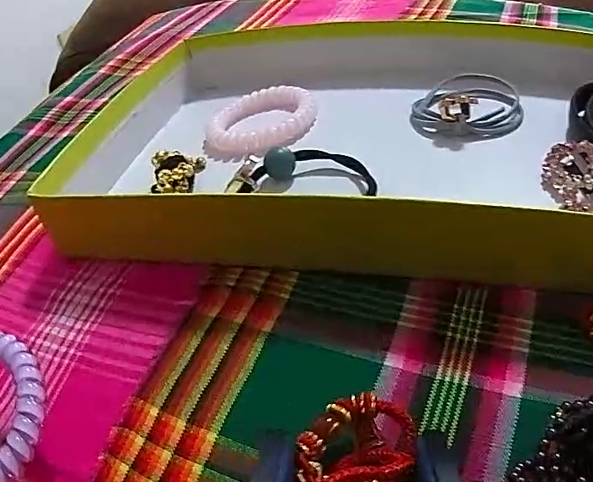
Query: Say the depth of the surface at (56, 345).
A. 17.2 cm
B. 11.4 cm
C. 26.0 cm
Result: A
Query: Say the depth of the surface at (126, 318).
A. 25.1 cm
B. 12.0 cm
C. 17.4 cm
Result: C
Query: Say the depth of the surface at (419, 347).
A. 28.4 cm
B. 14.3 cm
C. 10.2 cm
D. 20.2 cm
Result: B
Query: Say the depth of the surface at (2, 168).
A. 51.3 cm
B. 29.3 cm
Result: B
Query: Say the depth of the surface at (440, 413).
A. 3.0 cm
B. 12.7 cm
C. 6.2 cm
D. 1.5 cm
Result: B
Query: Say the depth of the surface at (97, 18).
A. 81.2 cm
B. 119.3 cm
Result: A
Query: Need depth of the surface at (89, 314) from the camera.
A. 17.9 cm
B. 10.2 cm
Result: A
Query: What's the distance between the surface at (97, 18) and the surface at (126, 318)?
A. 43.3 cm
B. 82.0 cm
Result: B
